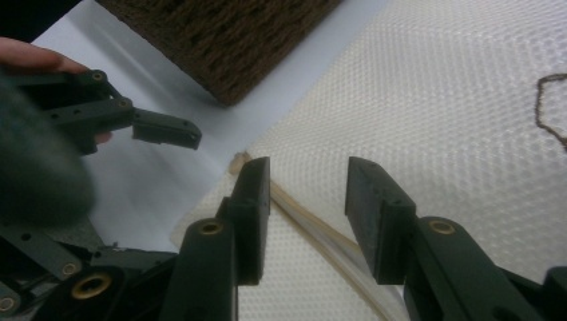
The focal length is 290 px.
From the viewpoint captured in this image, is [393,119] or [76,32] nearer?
[393,119]

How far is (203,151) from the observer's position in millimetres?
218

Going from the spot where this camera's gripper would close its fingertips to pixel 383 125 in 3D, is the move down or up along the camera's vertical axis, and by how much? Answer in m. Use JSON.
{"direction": "up", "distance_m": 0.029}

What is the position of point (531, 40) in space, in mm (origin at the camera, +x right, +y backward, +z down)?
(147, -171, -71)

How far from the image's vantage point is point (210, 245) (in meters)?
0.062

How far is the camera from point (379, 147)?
17.9 centimetres

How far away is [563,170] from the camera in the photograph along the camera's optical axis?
14.5 cm

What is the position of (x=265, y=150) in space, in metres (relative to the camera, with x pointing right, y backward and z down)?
(-0.012, -0.202, -0.007)

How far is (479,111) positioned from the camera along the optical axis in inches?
6.62

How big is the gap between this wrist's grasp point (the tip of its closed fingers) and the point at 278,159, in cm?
8.6

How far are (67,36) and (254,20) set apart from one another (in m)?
0.251

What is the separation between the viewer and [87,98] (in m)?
0.165

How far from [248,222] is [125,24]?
0.304 m

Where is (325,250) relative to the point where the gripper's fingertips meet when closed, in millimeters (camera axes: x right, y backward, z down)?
(16, -57, 46)

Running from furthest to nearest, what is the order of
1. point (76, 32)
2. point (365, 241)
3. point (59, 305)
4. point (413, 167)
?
point (76, 32)
point (413, 167)
point (365, 241)
point (59, 305)

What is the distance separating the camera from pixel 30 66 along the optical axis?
0.476 feet

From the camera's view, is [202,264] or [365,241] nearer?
[202,264]

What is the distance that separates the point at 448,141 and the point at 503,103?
1.45 inches

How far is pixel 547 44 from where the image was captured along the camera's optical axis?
0.167 metres

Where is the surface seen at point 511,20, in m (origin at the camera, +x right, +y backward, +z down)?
(0.142, -0.179, -0.087)

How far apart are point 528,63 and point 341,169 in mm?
123

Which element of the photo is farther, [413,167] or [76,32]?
[76,32]

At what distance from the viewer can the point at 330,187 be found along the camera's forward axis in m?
0.181

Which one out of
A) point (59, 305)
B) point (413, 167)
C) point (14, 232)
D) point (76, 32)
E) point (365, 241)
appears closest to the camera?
point (59, 305)

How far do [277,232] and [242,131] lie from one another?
7.7cm

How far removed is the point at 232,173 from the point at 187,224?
4.6cm

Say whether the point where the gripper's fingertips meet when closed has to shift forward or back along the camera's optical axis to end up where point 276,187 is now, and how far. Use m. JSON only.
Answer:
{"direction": "forward", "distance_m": 0.076}
